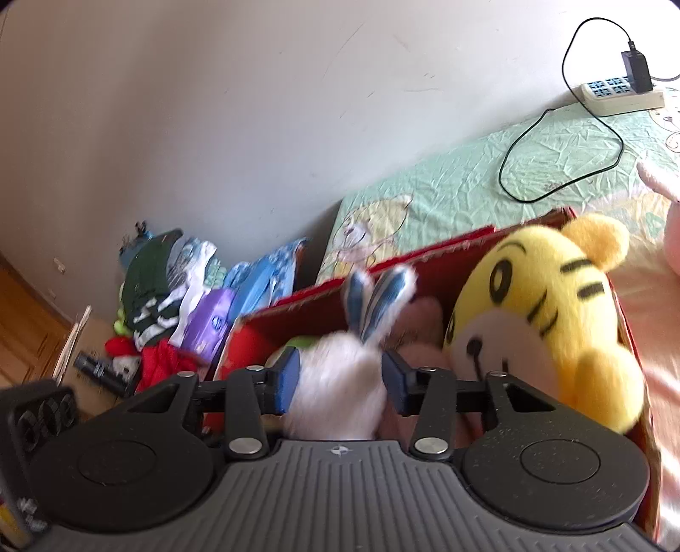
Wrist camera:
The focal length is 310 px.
<question>Tell me how far it is between the point at 105,293 and the bunny located at 336,382.
A: 274.8 centimeters
B: 156.0 centimeters</question>
<answer>B: 156.0 centimeters</answer>
<question>Tell me how far it is between the box located at 425,254 and the yellow tiger plush located at 544,314.
A: 19.2 centimeters
B: 3.1 centimeters
C: 5.6 centimeters
D: 10.4 centimeters</question>
<answer>D: 10.4 centimeters</answer>
<question>Tell me how far it is between the point at 562,347 and the point at 557,60.
A: 100.0 centimeters
B: 55.9 centimeters
C: 178.8 centimeters</question>
<answer>B: 55.9 centimeters</answer>
<question>Tell me how far it is between the point at 318,112 and the point at 428,416.
A: 112.1 centimeters
B: 29.8 centimeters
C: 57.8 centimeters</question>
<answer>C: 57.8 centimeters</answer>
